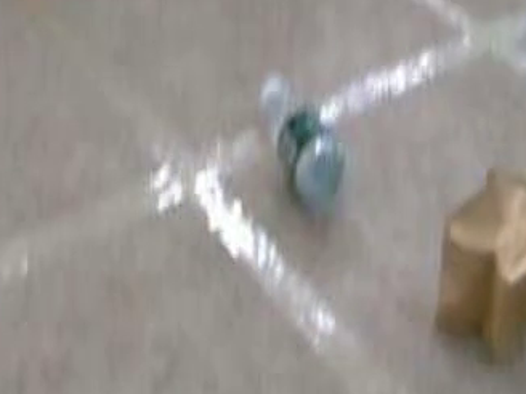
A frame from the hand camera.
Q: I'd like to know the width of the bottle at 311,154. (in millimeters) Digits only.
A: 63
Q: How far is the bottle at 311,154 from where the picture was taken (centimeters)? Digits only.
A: 83.7
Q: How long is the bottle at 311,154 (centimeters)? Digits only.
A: 16.9
